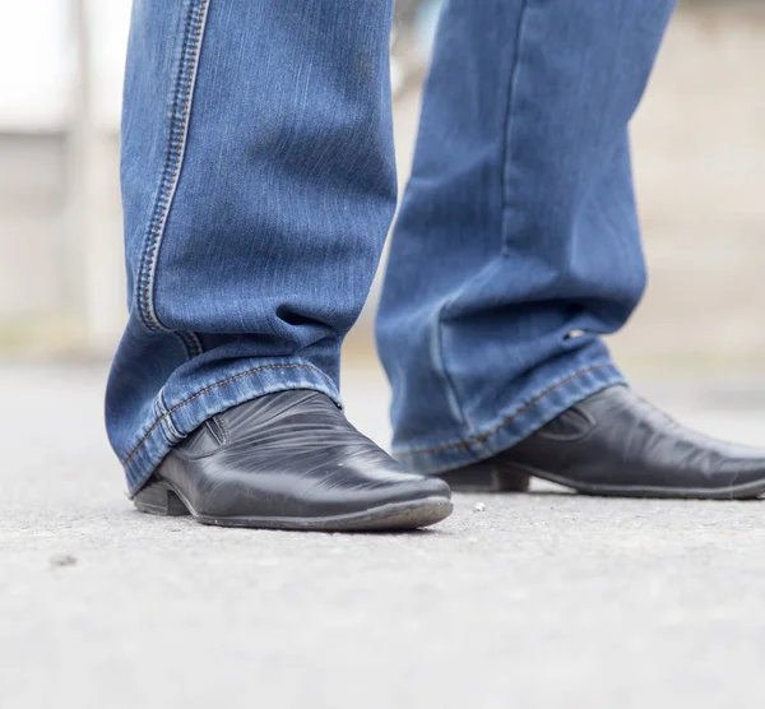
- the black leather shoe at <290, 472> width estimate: 0.3 ft.
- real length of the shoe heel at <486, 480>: 0.3 ft.
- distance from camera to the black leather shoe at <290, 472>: 4.6 ft.
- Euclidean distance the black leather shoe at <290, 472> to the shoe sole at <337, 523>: 0.2 ft.
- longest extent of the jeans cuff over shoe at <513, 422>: 0.7 ft.
